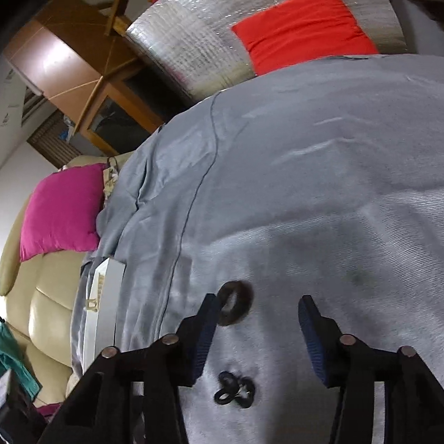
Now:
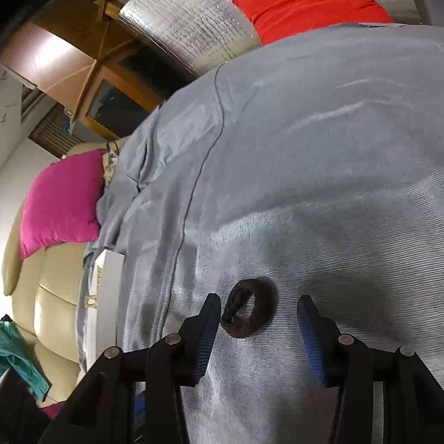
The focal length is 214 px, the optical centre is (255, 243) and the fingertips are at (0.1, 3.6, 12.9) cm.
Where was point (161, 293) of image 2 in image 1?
[160, 297]
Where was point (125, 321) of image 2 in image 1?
[124, 323]
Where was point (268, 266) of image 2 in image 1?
[251, 274]
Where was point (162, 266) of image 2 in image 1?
[161, 274]
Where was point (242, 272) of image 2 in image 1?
[231, 279]
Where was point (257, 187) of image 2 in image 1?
[244, 210]
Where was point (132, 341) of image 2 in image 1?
[132, 340]
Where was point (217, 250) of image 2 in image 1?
[209, 261]
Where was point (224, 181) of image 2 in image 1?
[217, 203]
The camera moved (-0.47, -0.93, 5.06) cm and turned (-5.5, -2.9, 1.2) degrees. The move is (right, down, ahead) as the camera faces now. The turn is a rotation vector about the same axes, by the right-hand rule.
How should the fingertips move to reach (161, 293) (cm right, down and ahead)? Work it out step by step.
In image 1: (160, 297)
Lens distortion: large, but it mostly cancels out here
Without the rotation = (160, 297) rotated by (5.5, 2.9, -1.2) degrees = (175, 277)
Shift in y = 277 − 293 = -16 px
Pixels from centre = 277 − 243 = 34 px
Depth = (focal length × move down − pixels from centre × move ahead) / shift = (214 × (-0.93) − 34 × 5.06) / (-16) = (-199.02 − 172.04) / (-16) = -371.06 / (-16) = 23.2 cm
Right of the camera ≈ -11.3 cm
Down from the camera ≈ 6.0 cm
From the fingertips = (right, down, depth) − fingertips = (-11.3, 6.0, 23.2) − (0.1, 3.6, 12.9) = (-11.4, 2.4, 10.3) cm
Between the fingers? no
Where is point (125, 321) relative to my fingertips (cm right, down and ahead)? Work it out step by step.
In image 1: (124, 323)
Lens distortion: too large to triangulate
Estimated depth ≈ 27.6 cm
Right of the camera ≈ -20.8 cm
Down from the camera ≈ 12.5 cm
From the fingertips = (right, down, depth) − fingertips = (-20.8, 12.5, 27.6) − (0.1, 3.6, 12.9) = (-20.9, 8.9, 14.7) cm
Between the fingers? no
